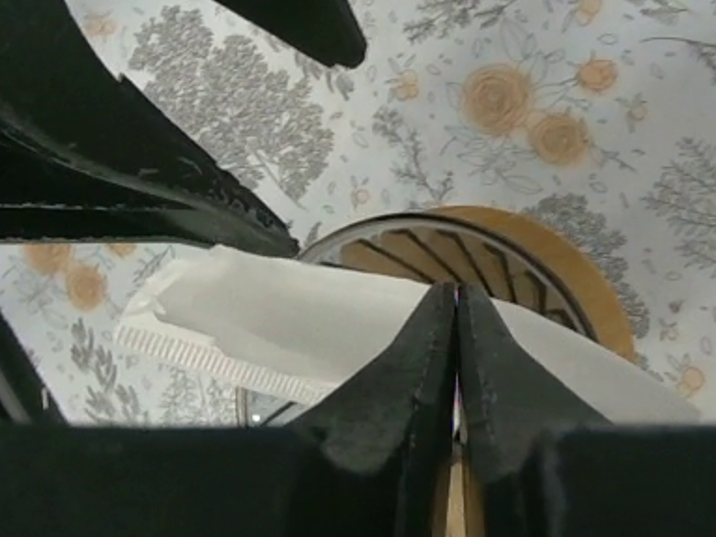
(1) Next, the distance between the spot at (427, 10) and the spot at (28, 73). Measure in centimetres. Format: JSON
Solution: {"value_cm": 33.0}
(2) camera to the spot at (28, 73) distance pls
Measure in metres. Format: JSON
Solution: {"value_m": 0.105}
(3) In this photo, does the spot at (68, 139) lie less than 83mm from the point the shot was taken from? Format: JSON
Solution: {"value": false}
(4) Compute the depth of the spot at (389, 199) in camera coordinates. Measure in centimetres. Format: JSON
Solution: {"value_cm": 41.4}
